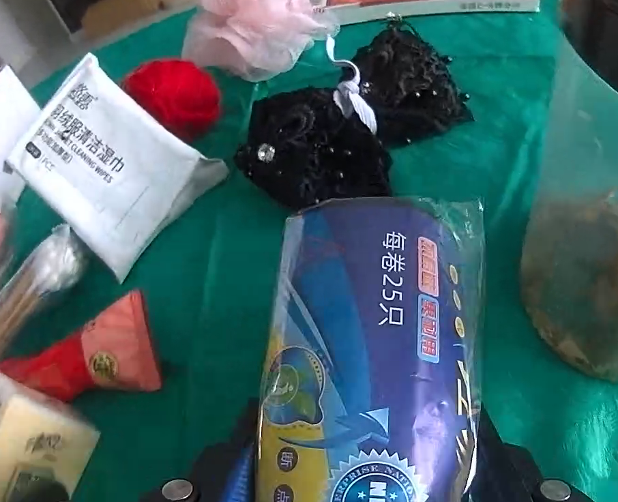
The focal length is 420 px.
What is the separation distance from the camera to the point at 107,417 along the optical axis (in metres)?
0.156

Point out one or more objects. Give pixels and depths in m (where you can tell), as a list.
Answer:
- red yarn ball [174,97]: 0.218 m
- pink mesh sponge [252,19]
- black beaded net [341,135]
- green cloth [607,462]: 0.092 m

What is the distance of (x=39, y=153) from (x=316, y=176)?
0.152m

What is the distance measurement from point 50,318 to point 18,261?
0.086 metres

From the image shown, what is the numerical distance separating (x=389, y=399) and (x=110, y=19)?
311.1 cm

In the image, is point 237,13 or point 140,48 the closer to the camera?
point 237,13

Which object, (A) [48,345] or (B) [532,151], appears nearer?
(B) [532,151]

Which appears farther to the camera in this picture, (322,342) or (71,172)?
(71,172)

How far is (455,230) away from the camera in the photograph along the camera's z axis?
99mm

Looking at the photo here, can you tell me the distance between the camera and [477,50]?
0.726 ft

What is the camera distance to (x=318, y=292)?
0.091 metres

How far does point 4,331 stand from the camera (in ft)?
0.560

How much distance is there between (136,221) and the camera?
19.7 centimetres

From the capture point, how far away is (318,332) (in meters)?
0.087

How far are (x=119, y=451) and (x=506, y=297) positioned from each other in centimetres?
16.1

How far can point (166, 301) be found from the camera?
180 mm

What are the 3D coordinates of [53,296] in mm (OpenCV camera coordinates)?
(-133, 19, 188)

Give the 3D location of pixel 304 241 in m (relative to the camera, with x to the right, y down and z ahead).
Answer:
(-0.001, -0.002, 0.100)
